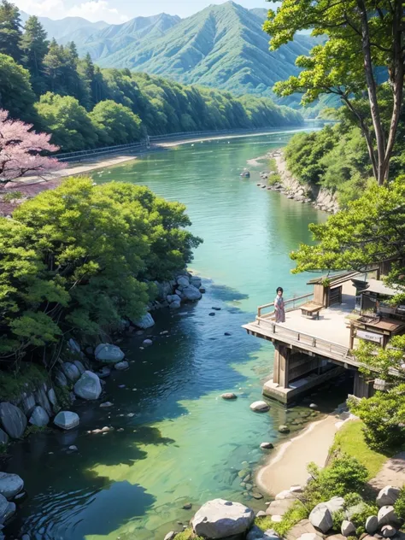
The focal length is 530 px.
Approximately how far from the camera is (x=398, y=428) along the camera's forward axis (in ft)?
54.9

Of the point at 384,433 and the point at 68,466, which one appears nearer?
the point at 384,433

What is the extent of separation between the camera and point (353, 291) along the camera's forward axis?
28.2m

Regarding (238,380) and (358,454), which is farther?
(238,380)

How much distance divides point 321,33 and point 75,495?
57.4ft

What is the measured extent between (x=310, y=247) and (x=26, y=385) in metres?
13.5

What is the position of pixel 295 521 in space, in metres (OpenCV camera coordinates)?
(2.63, 7.14, 14.99)

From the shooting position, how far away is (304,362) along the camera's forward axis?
2430cm

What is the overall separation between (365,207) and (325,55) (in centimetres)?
660

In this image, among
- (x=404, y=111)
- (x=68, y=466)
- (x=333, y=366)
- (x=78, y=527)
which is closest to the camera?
(x=78, y=527)

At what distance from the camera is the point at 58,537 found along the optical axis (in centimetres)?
1619

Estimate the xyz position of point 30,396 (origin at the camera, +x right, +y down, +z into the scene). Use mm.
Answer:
(-7181, 5292, 22031)

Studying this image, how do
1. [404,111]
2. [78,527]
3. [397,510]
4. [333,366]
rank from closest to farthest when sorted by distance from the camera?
1. [397,510]
2. [78,527]
3. [333,366]
4. [404,111]

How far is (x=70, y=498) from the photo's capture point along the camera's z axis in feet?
58.9

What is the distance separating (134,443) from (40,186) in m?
14.7

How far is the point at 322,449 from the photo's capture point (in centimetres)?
1948

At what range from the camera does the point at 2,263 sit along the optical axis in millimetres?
20969

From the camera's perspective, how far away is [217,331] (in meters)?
31.3

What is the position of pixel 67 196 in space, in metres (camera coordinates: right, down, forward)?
(-6.51, -3.51, 25.39)

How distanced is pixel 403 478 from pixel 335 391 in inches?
354

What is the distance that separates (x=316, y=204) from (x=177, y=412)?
48102 millimetres

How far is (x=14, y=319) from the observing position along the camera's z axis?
2141cm

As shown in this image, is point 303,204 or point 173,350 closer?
point 173,350
